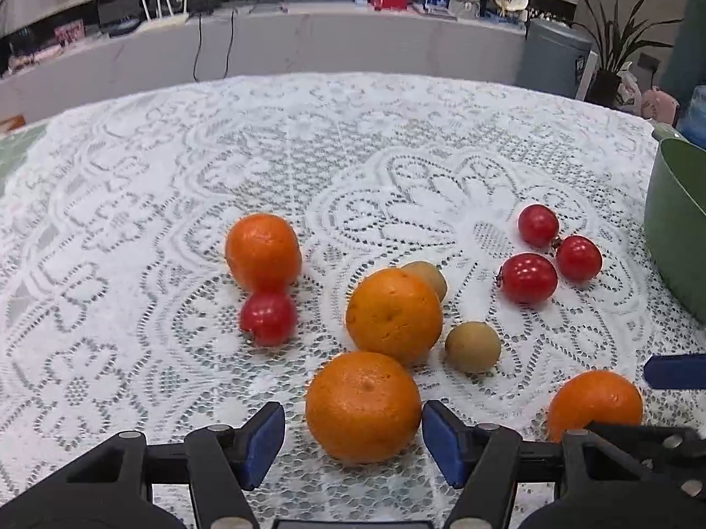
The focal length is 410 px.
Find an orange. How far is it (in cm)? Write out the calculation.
Pixel: (361, 400)
Opposite edges: (327, 364), (399, 451)
Apparent size = √((399 - 327)² + (451 - 364)²) = 113 px
Real size ≈ 4.5 cm
Distance from the camera = focal length × real size / apparent size = 410 × 4.5 / 113 = 16.3 cm
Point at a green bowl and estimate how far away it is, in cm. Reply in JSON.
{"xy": [691, 235], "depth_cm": 20.1}
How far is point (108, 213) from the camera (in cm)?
26.9
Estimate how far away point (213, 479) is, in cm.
7.7
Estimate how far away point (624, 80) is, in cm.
142.2
